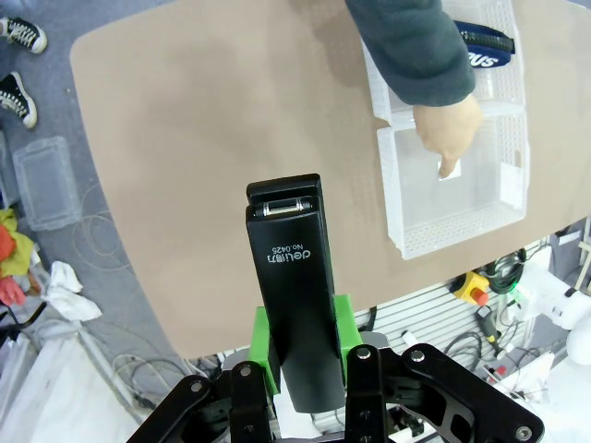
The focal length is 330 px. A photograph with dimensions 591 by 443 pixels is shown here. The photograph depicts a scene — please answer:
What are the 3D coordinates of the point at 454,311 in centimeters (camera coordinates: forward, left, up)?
(86.9, -45.4, -24.3)

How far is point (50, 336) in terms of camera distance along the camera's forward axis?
143.4 centimetres

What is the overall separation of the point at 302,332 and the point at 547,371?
1393 millimetres

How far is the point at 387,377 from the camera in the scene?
0.101 metres

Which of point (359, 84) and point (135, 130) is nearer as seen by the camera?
point (135, 130)

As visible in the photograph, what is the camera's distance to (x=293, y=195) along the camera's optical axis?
127mm

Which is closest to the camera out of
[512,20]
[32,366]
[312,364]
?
[312,364]

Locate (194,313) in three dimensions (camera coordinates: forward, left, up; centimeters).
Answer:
(56.3, 18.1, -15.4)

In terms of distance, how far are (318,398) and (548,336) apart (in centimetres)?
320.4

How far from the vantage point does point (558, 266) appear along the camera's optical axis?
6.255ft

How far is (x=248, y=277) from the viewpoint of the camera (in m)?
0.558

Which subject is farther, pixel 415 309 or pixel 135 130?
pixel 415 309

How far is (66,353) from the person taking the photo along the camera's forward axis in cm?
132.9

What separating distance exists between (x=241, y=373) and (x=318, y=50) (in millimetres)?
469

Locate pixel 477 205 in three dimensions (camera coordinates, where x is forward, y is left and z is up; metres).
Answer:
(0.601, -0.361, 0.043)

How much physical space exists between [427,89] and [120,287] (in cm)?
155.0

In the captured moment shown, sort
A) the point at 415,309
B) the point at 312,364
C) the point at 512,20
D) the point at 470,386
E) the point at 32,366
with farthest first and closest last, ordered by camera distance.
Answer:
the point at 32,366 → the point at 415,309 → the point at 512,20 → the point at 312,364 → the point at 470,386

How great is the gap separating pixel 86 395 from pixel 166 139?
159.2cm

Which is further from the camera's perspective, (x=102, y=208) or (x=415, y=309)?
(x=102, y=208)

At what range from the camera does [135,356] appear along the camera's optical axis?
61.94 inches

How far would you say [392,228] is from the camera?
21.16 inches

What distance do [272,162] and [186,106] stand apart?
0.505 ft

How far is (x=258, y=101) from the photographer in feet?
1.516
